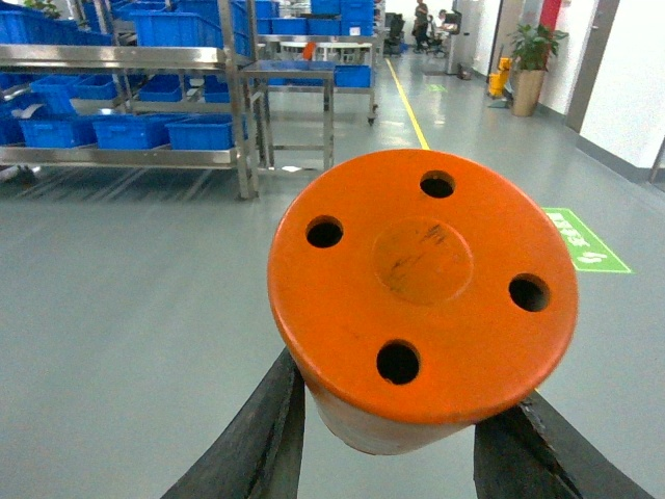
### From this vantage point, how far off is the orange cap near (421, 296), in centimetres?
Depth: 6.2 cm.

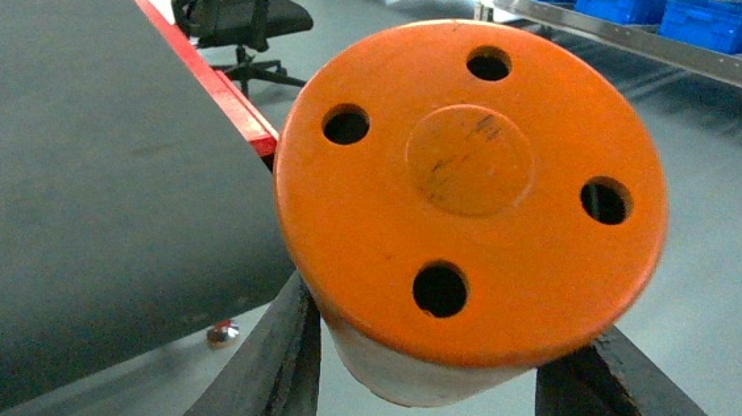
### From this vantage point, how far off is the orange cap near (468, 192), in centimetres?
Depth: 6.2 cm.

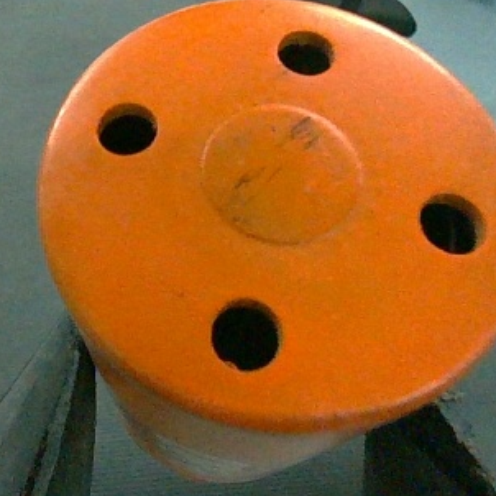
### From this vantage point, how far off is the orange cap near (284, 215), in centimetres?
Depth: 6.2 cm.

